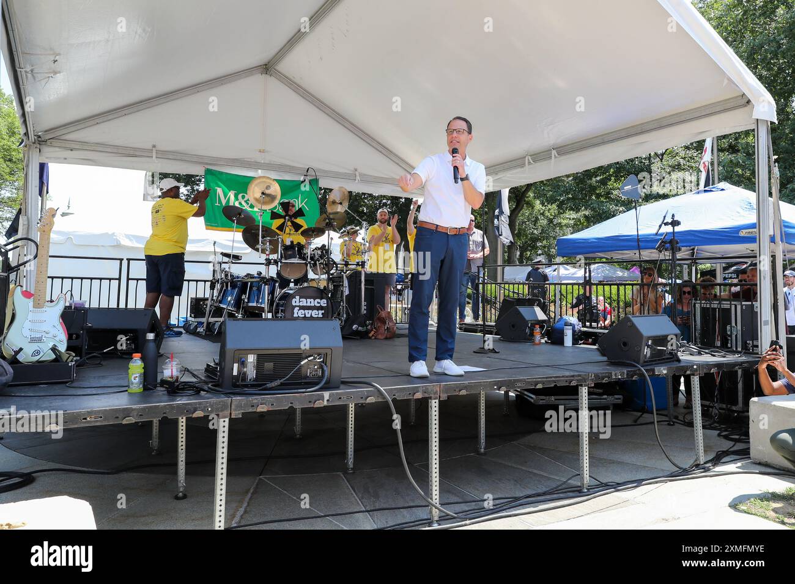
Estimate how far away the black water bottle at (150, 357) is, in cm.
249.8
